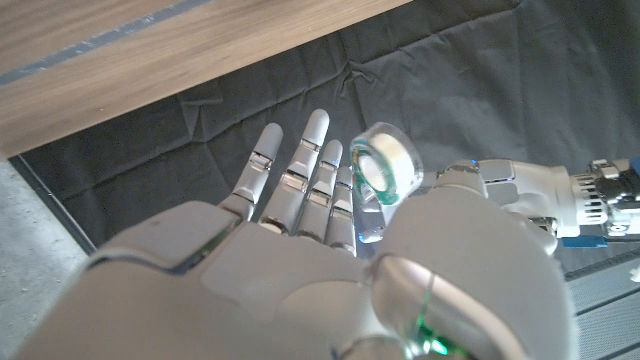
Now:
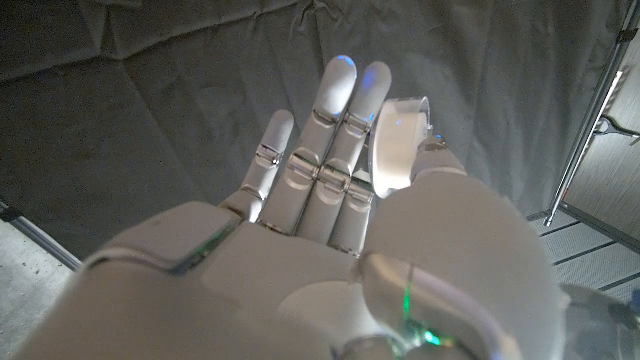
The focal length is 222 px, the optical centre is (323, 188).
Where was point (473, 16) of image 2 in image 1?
[501, 54]
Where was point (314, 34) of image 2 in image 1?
[353, 97]
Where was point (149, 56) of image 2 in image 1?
[225, 136]
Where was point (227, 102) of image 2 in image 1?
[283, 162]
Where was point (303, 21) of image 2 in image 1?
[344, 89]
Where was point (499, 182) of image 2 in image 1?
hidden
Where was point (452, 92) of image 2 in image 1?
[495, 123]
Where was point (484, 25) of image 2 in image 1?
[514, 59]
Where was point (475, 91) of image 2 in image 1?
[520, 119]
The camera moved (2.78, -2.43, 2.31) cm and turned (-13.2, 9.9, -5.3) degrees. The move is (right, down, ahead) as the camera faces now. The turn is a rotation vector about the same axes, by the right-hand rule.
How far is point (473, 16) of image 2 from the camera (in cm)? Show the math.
Same point in image 1: (501, 54)
Lens distortion: small, but non-square pixels can throw off triangulation
Depth by eye ≈ 51.1 cm
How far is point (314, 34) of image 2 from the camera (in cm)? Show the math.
Same point in image 1: (353, 97)
Lens distortion: small, but non-square pixels can throw off triangulation
Depth by eye ≈ 47.4 cm
